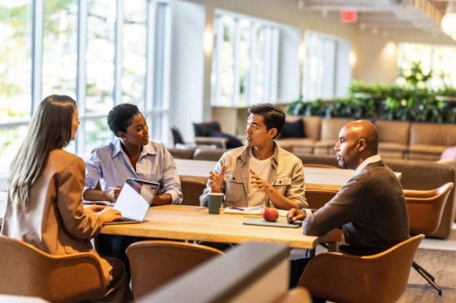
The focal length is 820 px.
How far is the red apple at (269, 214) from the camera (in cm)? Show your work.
Opposite edges: (262, 214), (278, 214)
True size ≈ 7.8 cm
Size in the image = 278 − 262 = 16 px
Distance from the camera = focal length × true size ÷ size in the image = 820 × 7.8 ÷ 16 = 399.8 cm
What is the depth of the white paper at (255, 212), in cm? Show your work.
Opposite edges: (223, 209), (288, 211)
True size ≈ 33.5 cm
Size in the image = √((288 − 223)² + (211 − 209)²) = 65 px
Distance from the camera = focal length × true size ÷ size in the image = 820 × 33.5 ÷ 65 = 422.6 cm
